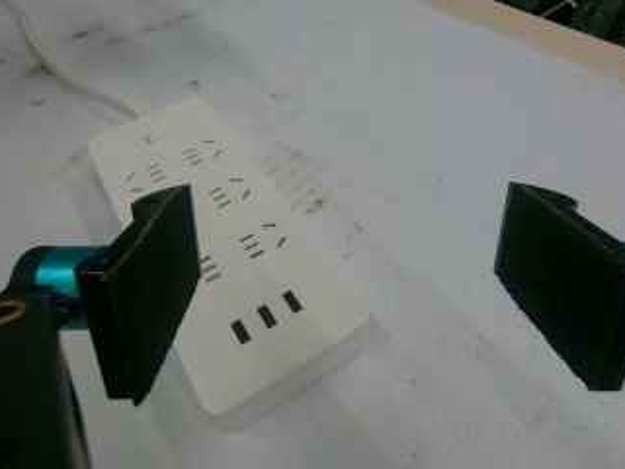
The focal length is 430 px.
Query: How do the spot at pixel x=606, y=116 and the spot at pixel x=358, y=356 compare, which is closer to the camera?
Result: The spot at pixel x=358, y=356.
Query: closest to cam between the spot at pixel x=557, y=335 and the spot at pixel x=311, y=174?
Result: The spot at pixel x=557, y=335.
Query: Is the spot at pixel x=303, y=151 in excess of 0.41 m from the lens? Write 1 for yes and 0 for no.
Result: 0
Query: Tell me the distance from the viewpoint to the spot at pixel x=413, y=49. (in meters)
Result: 0.376 m.
